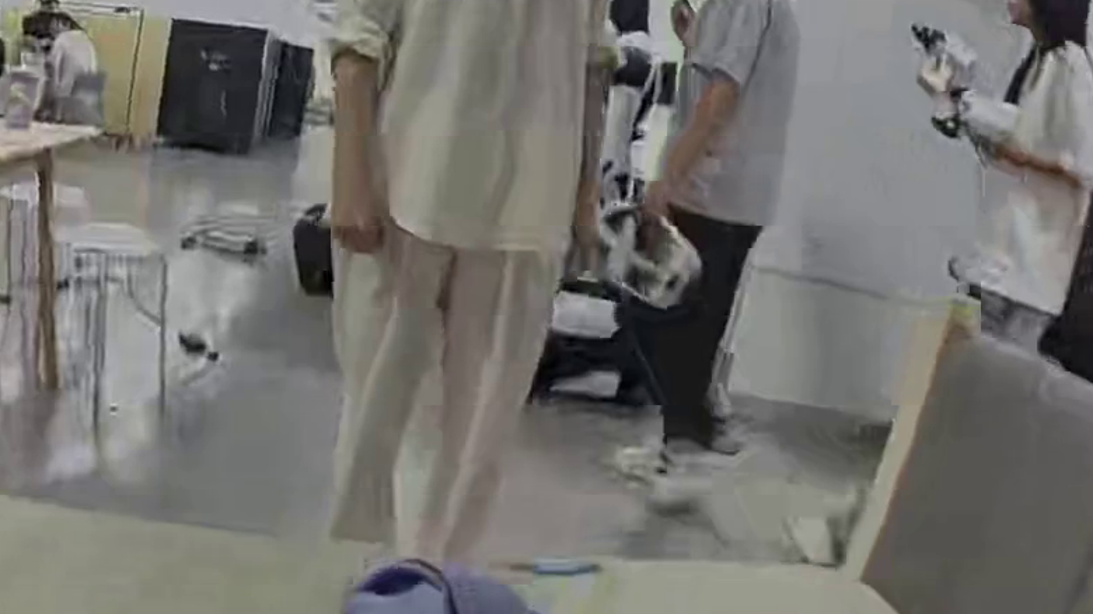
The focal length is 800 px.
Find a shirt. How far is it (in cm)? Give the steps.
Position in the image: (485, 58)
Opposite edges: (333, 21), (589, 78)
Size in pixels = √((589 - 333)² + (78 - 21)²) = 262 px
Actual size ≈ 40.0 cm
Distance from the camera = focal length × actual size / size in pixels = 800 × 40.0 / 262 = 122.1 cm
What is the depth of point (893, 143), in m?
2.62
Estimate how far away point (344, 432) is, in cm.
134.4
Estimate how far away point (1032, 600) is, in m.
0.63
